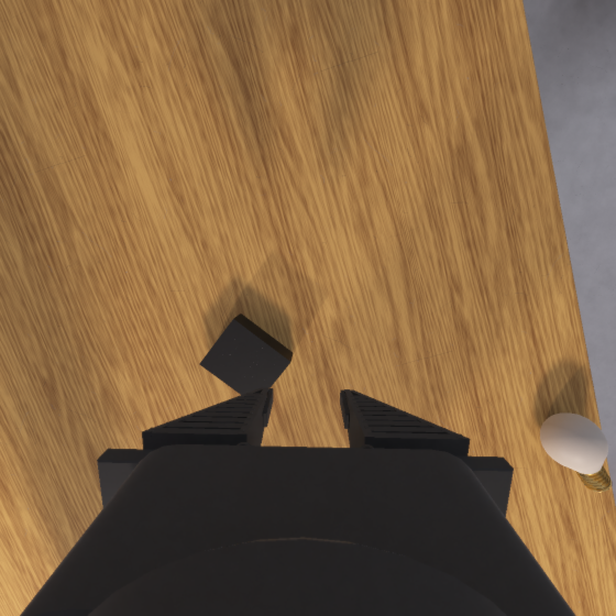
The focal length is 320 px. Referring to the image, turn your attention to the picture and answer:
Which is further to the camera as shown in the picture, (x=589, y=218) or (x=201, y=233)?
(x=589, y=218)

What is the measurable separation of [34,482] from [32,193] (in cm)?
22.7

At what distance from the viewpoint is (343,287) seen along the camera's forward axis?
22.8 cm

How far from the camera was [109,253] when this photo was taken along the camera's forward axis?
229 millimetres

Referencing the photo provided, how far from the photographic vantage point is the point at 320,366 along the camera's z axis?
0.781 ft

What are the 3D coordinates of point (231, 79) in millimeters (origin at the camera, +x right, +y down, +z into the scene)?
(-50, -149, 209)

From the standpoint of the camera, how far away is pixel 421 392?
0.784 feet

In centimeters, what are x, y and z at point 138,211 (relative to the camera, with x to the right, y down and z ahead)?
(-11.9, -6.7, 22.4)

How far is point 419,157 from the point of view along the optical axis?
0.21m

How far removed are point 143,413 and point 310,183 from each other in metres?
0.21

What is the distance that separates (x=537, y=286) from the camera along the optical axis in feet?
0.74

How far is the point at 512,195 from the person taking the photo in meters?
0.22

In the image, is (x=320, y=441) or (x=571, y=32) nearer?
(x=320, y=441)

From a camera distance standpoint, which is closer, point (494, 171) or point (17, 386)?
point (494, 171)

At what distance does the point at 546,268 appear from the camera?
0.22 m

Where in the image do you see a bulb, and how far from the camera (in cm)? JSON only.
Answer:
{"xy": [578, 448], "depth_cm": 20.7}

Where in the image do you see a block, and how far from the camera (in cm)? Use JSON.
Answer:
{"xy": [246, 356], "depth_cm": 21.6}

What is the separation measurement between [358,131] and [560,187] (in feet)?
3.29

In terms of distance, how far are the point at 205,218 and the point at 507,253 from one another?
212mm
